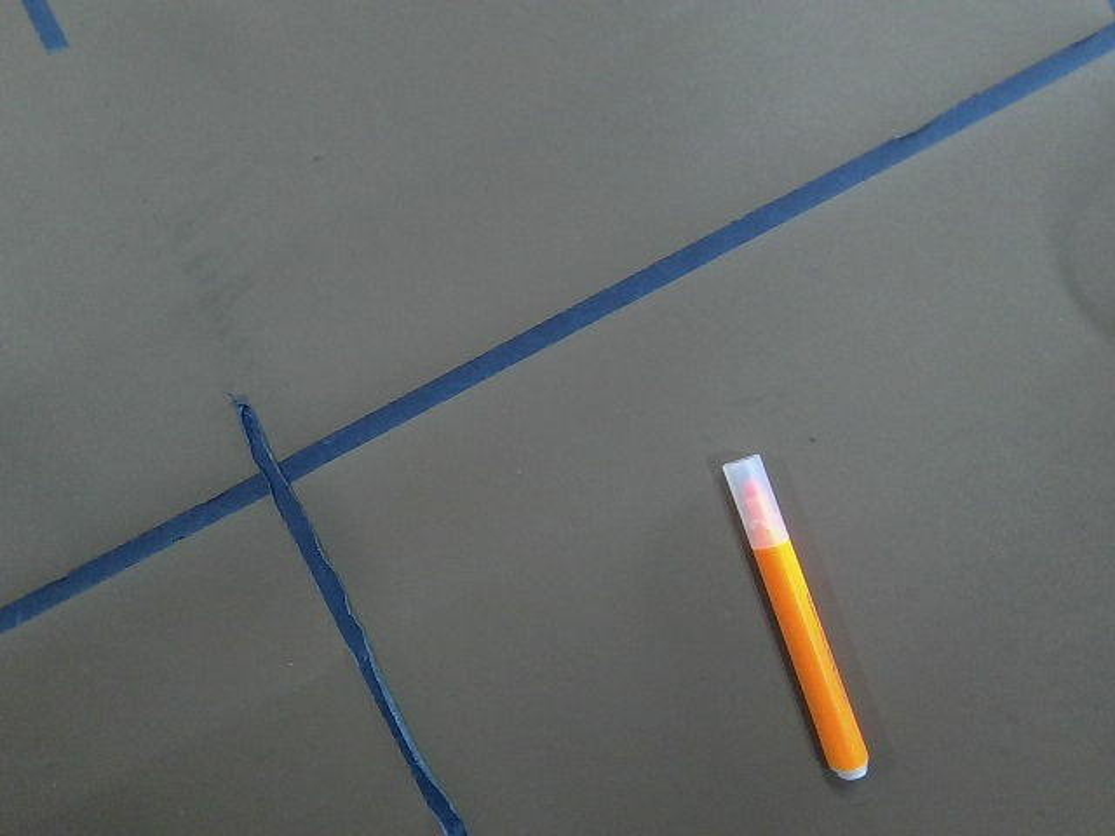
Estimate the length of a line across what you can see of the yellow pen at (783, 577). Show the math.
Physical size ≈ 13.7 cm
Edges: (742, 460), (855, 779)
Size in the image = √((855 - 742)² + (779 - 460)²) = 338 px
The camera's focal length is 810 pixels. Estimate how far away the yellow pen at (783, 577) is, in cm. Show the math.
Distance from the camera = focal length · physical size / size in the image = 810 · 13.7 / 338 = 32.8 cm
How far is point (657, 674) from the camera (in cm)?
33.3
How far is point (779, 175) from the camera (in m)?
0.335
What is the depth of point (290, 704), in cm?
33.9
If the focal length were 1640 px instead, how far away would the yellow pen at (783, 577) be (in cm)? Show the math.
Distance from the camera = focal length · physical size / size in the image = 1640 · 13.7 / 338 = 66.5 cm
